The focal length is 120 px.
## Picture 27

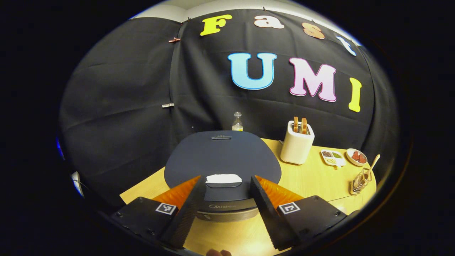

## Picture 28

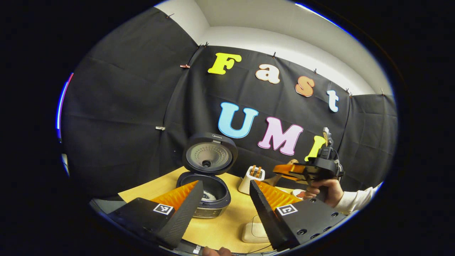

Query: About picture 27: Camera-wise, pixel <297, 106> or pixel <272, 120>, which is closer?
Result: pixel <297, 106>
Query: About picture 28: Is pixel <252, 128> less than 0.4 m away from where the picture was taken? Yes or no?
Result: No.
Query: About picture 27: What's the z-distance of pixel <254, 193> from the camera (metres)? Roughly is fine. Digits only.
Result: 0.12
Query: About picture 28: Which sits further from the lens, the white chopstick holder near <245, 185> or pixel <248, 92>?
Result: pixel <248, 92>
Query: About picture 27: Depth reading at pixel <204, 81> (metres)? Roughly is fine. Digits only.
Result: 0.78
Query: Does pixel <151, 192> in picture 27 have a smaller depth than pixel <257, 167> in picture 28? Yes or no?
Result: Yes.
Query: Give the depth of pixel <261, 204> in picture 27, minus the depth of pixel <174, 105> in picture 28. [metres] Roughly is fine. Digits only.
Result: -0.94
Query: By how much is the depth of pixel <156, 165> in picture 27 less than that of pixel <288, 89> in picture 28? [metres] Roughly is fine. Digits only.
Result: 0.16
